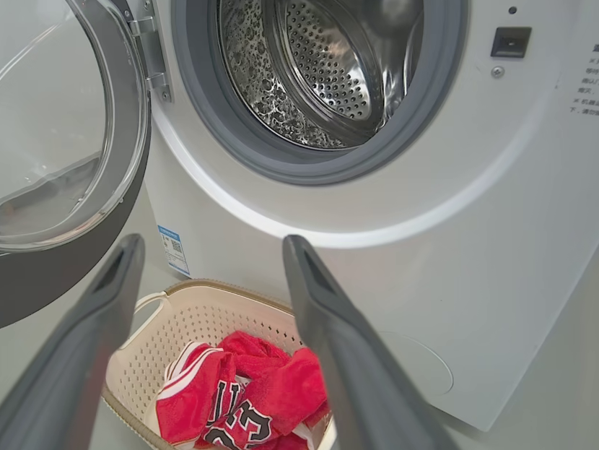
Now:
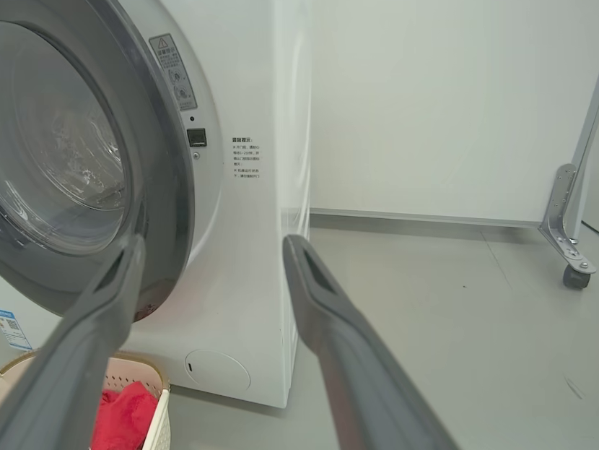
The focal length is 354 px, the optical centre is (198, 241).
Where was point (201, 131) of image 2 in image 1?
[523, 32]
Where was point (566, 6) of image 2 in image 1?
out of view
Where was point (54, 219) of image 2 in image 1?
[251, 145]
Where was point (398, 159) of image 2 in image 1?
out of view
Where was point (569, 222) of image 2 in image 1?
out of view
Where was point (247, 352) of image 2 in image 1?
[463, 355]
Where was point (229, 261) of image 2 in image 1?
[495, 236]
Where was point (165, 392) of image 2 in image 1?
hidden
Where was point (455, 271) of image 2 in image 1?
out of view
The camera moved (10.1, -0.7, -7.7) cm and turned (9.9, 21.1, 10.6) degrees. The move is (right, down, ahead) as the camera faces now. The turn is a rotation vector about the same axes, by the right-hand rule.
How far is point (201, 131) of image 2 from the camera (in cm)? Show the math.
In image 1: (523, 32)
Lens distortion: too large to triangulate
Depth ~ 41.6 cm
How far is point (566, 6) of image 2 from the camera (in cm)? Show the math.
In image 1: out of view, so can't triangulate
Depth ~ 66.2 cm
